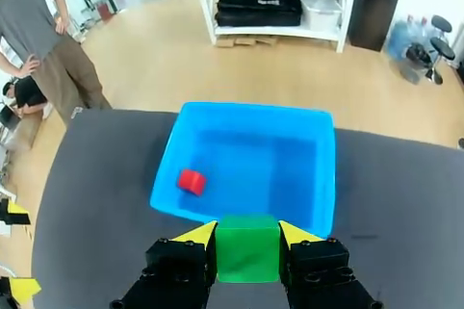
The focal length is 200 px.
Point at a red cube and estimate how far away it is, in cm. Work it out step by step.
Pixel: (191, 181)
Edge pixels: (179, 176), (204, 186)
Size in pixels = √((204 − 179)² + (186 − 176)²) = 27 px
Physical size ≈ 4.1 cm
Distance = focal length × physical size ÷ size in pixels = 200 × 4.1 ÷ 27 = 30.4 cm
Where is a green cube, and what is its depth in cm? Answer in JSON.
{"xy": [247, 253], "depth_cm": 9.8}
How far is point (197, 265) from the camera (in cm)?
7.0
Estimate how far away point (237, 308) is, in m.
0.227
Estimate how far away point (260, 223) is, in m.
0.106
